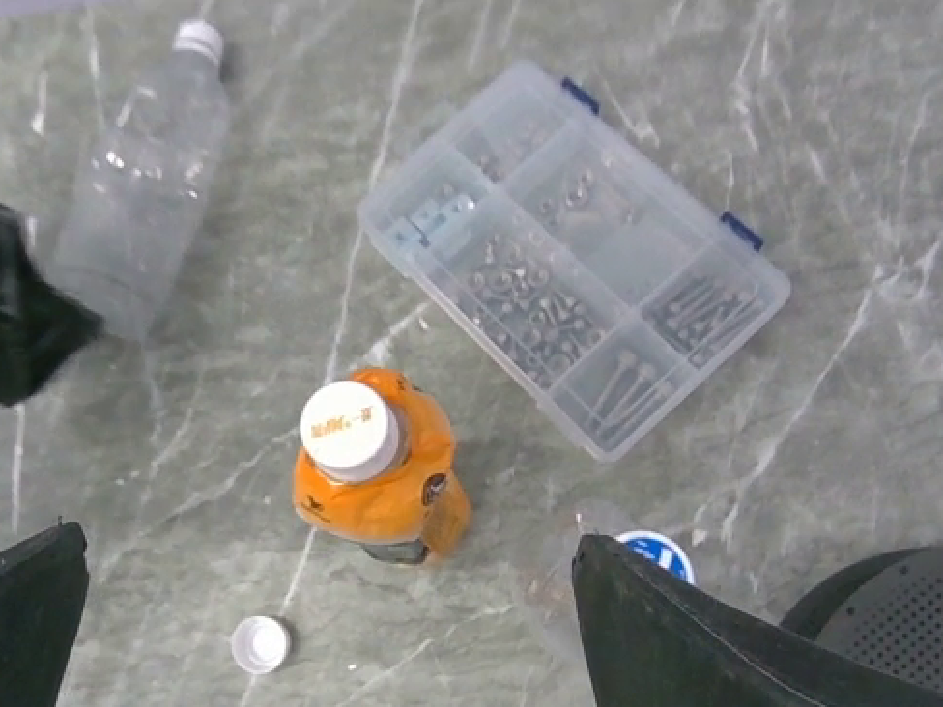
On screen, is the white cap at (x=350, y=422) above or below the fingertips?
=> The white cap at (x=350, y=422) appears above the fingertips in the photo.
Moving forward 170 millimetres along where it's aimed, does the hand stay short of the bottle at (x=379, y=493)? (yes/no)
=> No
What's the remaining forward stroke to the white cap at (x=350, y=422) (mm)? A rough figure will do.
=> Something like 97 millimetres.
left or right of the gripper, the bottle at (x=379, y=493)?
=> It's right for the bottle at (x=379, y=493).
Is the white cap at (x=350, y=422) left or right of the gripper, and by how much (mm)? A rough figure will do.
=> 3 millimetres to the right, more or less.
